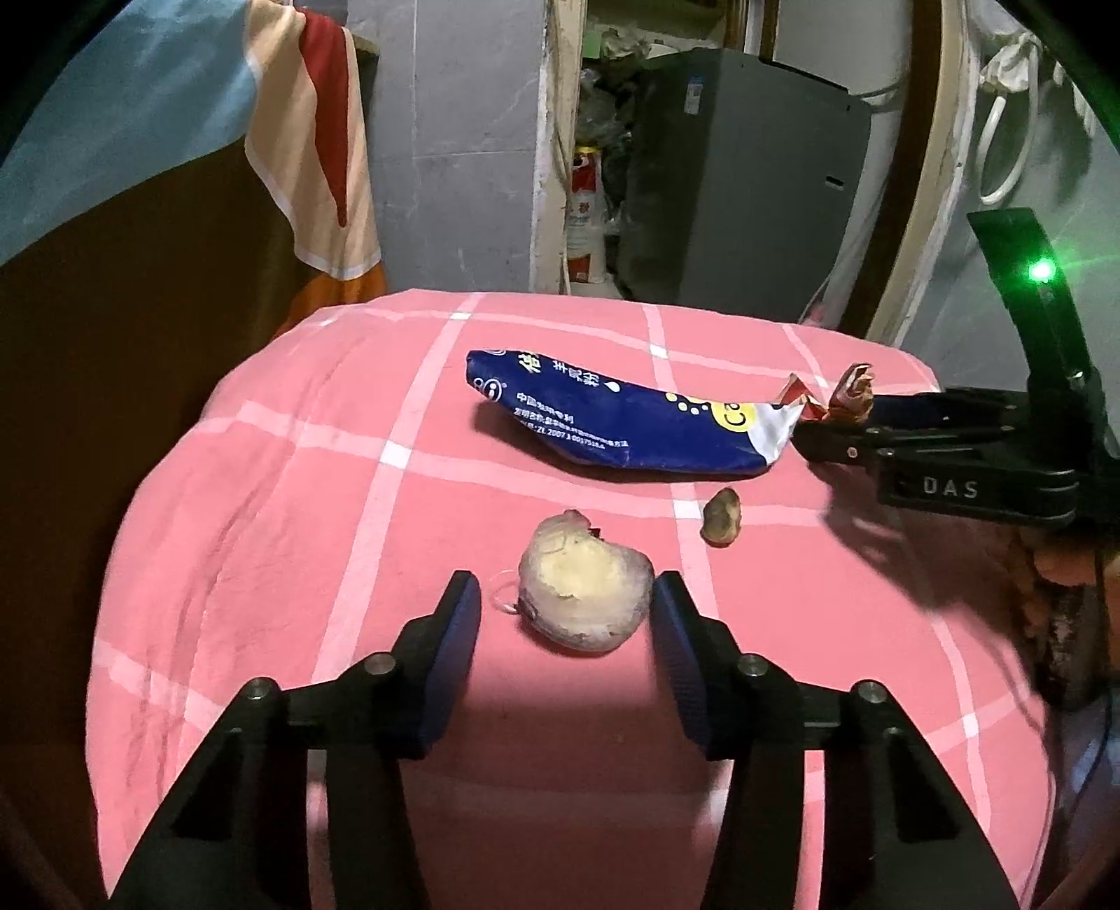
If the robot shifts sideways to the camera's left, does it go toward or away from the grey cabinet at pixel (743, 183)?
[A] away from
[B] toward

A

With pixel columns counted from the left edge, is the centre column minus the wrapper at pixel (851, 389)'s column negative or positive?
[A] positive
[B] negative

B

